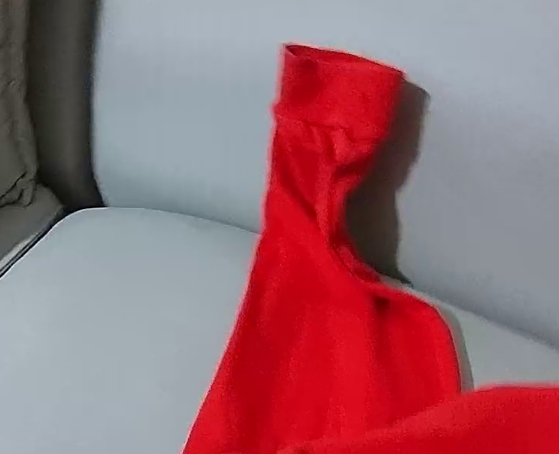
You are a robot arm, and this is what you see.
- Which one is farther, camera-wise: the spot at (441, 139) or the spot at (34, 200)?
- The spot at (34, 200).
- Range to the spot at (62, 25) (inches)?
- About 17.7 in.
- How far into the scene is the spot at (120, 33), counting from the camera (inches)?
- About 17.2 in.
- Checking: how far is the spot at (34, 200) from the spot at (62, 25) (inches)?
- About 6.4 in.
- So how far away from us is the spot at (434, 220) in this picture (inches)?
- About 13.8 in.
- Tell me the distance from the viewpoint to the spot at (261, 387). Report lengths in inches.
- About 11.0 in.
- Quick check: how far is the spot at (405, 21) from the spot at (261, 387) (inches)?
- About 9.0 in.
